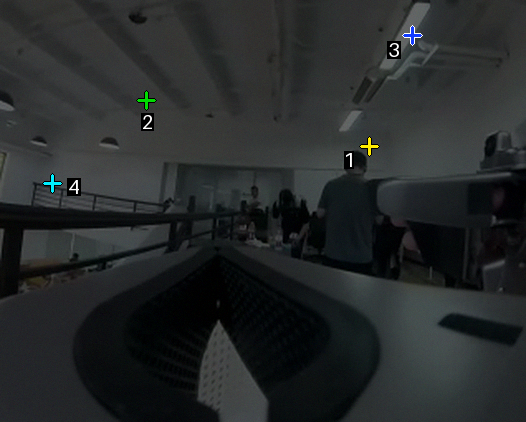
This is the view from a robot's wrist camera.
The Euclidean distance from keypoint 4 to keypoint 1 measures 8.70 m.
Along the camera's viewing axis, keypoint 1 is 5.90 m out.
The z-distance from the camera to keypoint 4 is 5.76 m.
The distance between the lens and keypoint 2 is 5.43 m.
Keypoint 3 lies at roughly 2.01 m from the camera.
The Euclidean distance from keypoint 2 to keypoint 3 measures 5.82 m.
